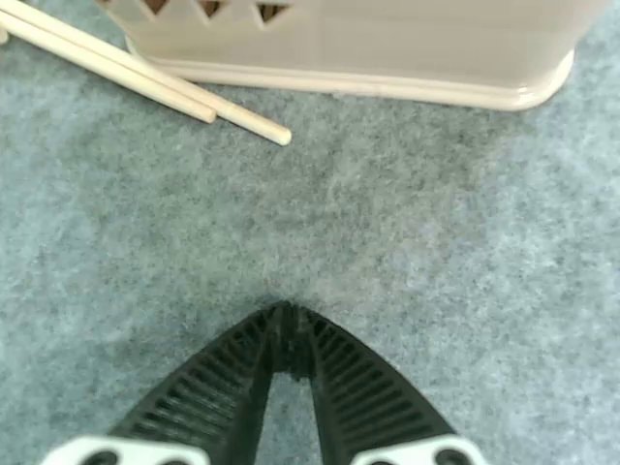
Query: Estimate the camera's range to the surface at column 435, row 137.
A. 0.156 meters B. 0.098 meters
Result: A
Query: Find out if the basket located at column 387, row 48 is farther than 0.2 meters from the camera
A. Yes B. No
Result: B
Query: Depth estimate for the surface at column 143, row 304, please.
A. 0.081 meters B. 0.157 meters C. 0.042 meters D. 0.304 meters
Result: B
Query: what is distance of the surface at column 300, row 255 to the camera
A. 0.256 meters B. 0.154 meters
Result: B
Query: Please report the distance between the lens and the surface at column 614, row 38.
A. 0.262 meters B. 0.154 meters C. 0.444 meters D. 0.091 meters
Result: B
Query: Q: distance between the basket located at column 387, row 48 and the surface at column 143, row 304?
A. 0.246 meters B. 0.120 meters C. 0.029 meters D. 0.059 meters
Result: B
